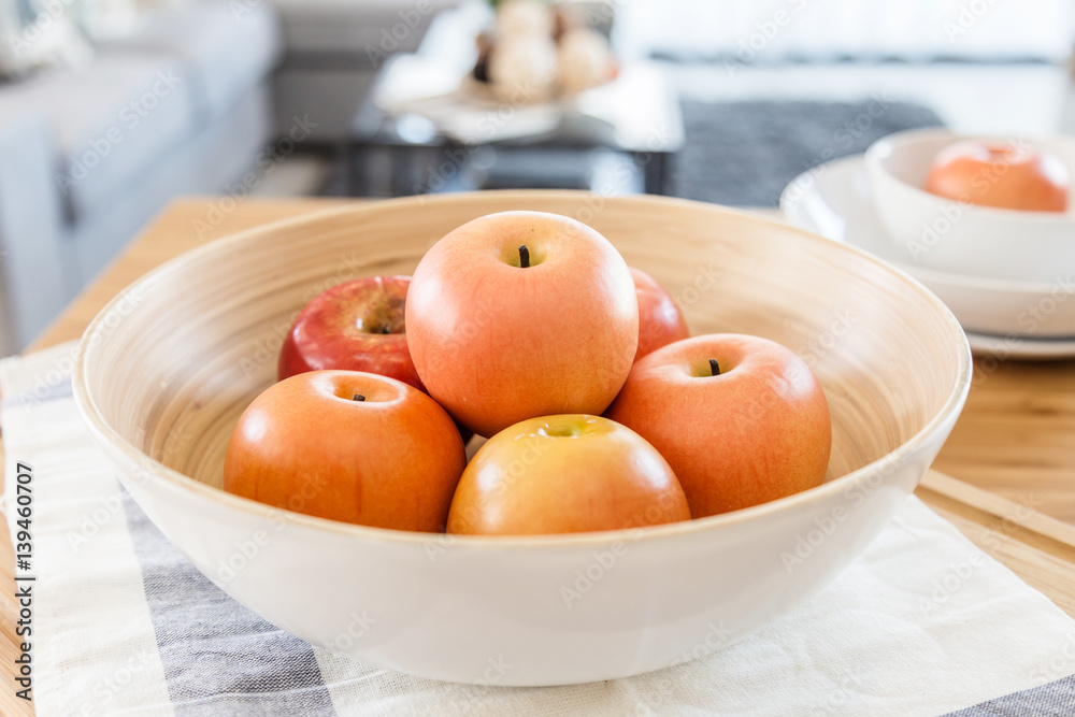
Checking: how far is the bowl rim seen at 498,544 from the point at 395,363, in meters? 0.176 m.
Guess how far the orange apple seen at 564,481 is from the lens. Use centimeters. 46.6 cm.
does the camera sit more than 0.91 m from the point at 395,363 Nope.
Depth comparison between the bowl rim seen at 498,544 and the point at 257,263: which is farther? The point at 257,263.
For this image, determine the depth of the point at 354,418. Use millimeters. 504 mm.
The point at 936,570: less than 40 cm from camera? Nope.
